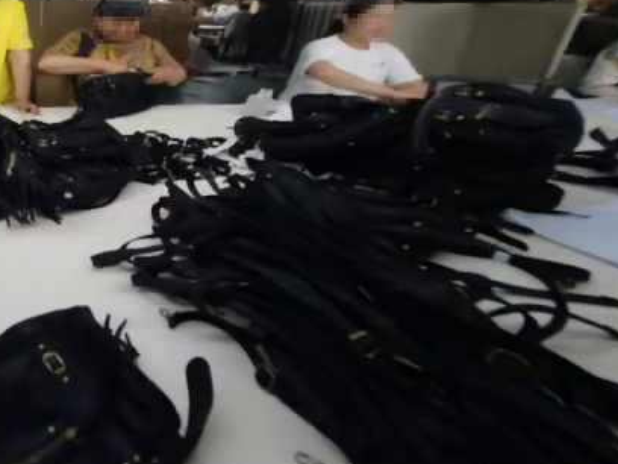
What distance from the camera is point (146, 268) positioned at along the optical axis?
2.583ft

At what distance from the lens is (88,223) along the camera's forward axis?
908 mm

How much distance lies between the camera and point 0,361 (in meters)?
0.49

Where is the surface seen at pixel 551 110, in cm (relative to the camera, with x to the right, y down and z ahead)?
(44.8, -33.9, 129.9)

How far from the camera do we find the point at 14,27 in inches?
53.76

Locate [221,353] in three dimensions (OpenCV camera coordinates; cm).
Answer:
(-10.2, 19.8, 68.9)

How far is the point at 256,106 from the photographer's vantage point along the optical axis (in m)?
1.83

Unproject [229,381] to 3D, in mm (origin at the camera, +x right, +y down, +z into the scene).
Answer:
(-89, 223, 651)

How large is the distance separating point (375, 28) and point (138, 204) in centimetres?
171.2

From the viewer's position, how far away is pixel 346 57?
2.20 m

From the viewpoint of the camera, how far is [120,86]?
1.50m

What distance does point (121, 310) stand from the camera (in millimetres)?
699

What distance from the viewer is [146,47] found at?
1.69 m
